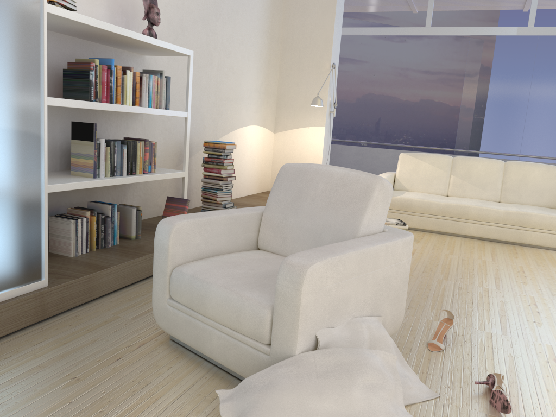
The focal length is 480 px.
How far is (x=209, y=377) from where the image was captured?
1.98 meters

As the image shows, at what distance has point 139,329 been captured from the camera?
7.78 feet

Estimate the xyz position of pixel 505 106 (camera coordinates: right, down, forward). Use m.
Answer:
(3.67, -1.64, 7.75)

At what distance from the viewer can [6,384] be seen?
1811 mm

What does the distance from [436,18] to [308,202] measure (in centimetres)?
1352

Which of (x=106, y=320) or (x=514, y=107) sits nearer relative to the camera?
(x=106, y=320)

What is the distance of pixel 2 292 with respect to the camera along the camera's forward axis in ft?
7.11

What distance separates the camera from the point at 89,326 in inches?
93.1

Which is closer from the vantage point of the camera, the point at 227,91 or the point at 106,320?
the point at 106,320

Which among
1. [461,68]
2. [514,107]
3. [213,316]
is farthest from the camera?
[461,68]

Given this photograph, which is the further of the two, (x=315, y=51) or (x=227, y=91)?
(x=315, y=51)

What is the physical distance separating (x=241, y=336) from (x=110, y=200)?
7.32 feet

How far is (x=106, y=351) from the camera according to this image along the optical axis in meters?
2.12

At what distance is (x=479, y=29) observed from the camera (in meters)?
7.73

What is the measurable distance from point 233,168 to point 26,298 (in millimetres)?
2593

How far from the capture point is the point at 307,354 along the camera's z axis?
172 centimetres

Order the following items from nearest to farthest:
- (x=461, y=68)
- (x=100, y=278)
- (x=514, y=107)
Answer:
(x=100, y=278)
(x=514, y=107)
(x=461, y=68)

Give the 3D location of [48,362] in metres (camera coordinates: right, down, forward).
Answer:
(-0.95, 0.64, 1.99)

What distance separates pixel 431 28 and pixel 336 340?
7.47 meters

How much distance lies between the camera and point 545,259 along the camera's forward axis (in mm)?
4520

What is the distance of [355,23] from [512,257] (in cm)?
988

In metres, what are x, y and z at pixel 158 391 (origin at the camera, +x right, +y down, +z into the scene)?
(-0.46, 0.70, 1.84)

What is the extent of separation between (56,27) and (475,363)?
9.73 ft
